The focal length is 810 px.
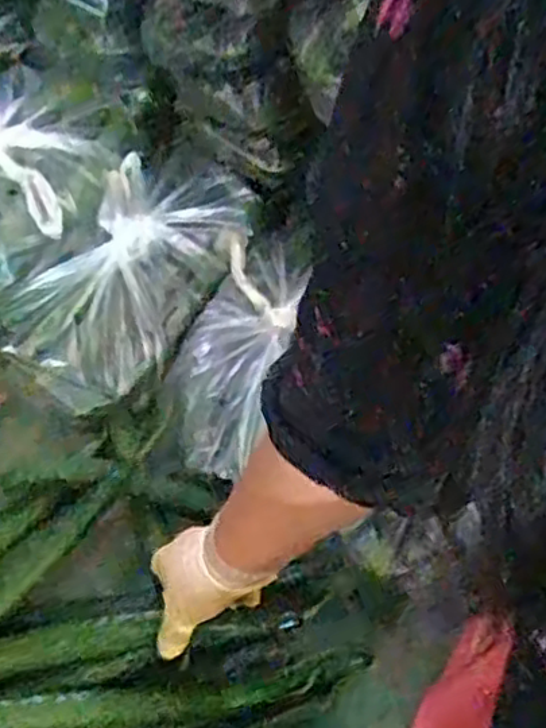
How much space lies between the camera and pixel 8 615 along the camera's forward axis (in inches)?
27.45

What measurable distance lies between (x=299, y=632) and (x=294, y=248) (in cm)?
42.0

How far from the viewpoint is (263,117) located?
3.165ft

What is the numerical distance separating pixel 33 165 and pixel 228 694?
60.3 cm

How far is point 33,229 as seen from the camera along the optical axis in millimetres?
862

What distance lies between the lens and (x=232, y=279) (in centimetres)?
88.0

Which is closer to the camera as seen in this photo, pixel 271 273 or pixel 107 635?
pixel 107 635

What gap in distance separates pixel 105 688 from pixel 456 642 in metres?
0.307

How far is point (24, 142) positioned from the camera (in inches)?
35.99

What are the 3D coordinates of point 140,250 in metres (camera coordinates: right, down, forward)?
(-0.151, -0.126, 0.913)

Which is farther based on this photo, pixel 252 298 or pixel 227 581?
pixel 252 298

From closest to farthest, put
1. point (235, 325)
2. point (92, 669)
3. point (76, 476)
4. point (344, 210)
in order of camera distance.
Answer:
point (92, 669)
point (76, 476)
point (235, 325)
point (344, 210)

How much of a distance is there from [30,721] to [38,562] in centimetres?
14.5

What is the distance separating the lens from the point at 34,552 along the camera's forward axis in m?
0.723

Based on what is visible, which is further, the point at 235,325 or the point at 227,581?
the point at 235,325

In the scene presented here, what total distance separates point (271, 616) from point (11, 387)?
1.276 feet

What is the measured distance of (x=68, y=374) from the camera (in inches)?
33.44

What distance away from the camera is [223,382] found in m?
0.823

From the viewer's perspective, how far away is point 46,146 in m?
0.925

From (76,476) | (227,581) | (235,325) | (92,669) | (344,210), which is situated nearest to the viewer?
(227,581)

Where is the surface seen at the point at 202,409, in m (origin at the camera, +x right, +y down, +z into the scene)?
(-0.073, 0.047, 0.808)

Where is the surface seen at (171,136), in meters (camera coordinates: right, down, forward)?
(-0.127, -0.272, 1.002)

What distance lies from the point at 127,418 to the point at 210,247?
0.241 meters
